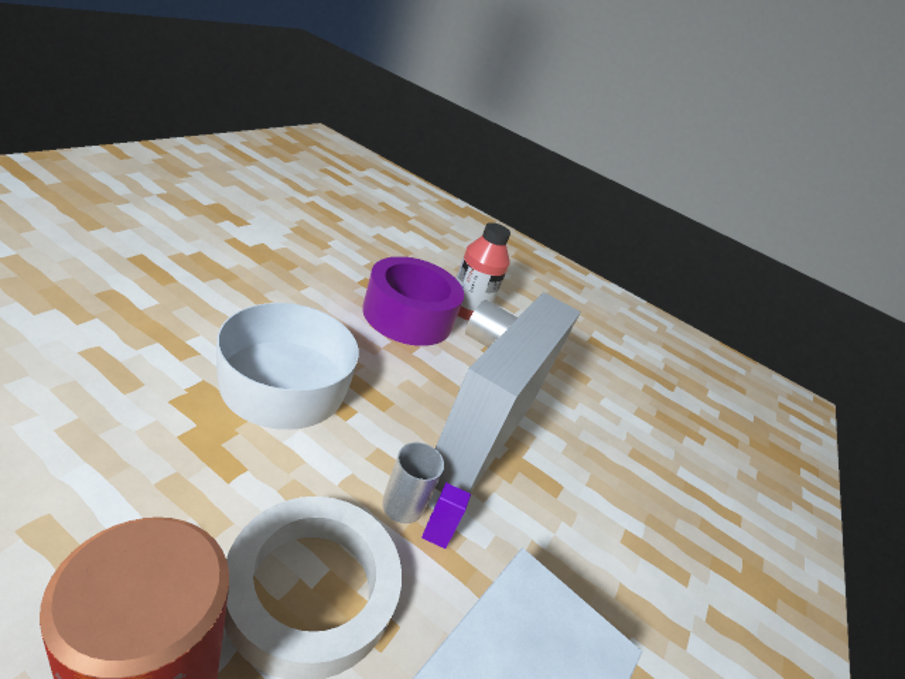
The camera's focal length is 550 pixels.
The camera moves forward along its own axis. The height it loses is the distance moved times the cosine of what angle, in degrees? approx. 56°
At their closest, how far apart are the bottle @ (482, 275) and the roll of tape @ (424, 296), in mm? approx. 10 mm
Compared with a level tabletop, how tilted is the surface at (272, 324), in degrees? approx. 86°
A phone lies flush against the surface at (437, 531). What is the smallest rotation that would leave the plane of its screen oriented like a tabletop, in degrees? approx. 90°
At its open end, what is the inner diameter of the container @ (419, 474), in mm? approx. 33 mm
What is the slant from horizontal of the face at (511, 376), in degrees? approx. 0°
